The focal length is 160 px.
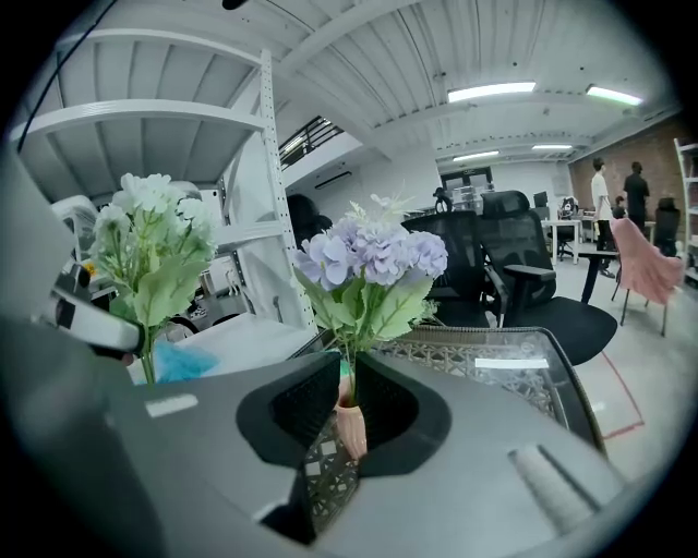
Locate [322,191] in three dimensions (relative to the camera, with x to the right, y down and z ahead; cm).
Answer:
(-83.9, -248.3, 466.7)

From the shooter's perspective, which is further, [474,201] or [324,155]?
[474,201]

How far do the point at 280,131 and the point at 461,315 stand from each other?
14.773 feet

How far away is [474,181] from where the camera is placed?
402.5cm

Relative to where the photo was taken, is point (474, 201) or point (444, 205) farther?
point (474, 201)

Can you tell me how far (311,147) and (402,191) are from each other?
249.2cm

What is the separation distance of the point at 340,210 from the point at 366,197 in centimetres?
84.6

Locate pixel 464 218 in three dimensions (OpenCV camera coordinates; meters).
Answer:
(0.665, -0.322, 0.834)

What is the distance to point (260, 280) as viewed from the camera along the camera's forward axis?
36.04 inches

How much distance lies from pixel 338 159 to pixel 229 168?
335.2 centimetres

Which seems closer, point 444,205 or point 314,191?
point 444,205

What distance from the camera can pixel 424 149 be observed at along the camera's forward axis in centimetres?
327.7

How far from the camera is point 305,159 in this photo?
352.5 cm

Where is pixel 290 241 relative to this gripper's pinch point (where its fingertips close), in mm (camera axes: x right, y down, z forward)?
(-210, -171, 475)

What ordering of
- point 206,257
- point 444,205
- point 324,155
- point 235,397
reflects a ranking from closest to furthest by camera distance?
point 235,397, point 206,257, point 444,205, point 324,155

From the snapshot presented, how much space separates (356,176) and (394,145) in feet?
4.290

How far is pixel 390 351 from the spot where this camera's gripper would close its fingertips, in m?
0.334

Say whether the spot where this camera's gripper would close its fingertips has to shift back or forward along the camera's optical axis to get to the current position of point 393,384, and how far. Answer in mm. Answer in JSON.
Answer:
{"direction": "back", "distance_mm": 38}

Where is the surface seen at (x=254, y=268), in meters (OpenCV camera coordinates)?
(-0.572, -0.030, 0.915)

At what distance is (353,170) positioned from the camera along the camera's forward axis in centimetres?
412.6

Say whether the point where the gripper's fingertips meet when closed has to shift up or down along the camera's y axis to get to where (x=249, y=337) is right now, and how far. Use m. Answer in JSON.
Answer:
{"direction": "down", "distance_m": 0.223}

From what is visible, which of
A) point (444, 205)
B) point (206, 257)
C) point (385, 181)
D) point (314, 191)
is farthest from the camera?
point (314, 191)

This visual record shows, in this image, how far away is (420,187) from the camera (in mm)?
3600

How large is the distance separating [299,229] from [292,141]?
419.6 cm

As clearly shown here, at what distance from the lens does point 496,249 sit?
2.515 ft

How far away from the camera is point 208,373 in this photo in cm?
37.8

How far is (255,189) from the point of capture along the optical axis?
2.765 ft
